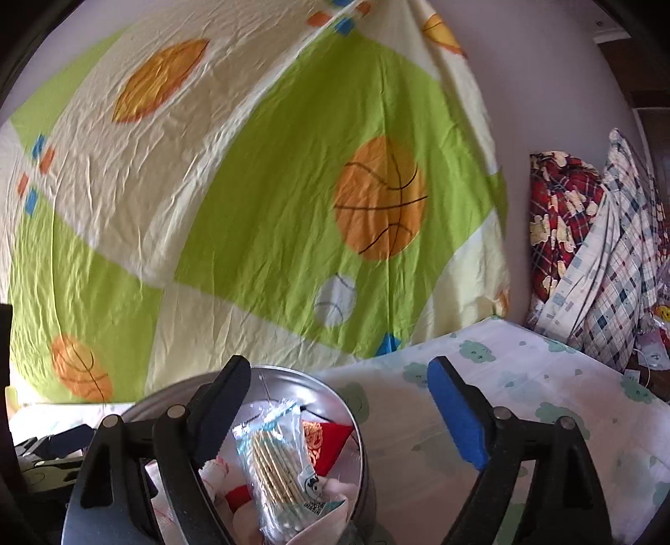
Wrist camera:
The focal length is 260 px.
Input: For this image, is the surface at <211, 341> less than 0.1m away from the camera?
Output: No.
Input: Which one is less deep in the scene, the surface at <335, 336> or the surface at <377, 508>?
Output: The surface at <377, 508>.
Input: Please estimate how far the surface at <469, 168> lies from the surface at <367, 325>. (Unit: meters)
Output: ~0.277m.
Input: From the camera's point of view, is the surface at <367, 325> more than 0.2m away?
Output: Yes.
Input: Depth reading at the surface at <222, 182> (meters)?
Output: ~0.263m.
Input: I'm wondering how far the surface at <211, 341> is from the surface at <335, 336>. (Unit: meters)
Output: ~0.177m.
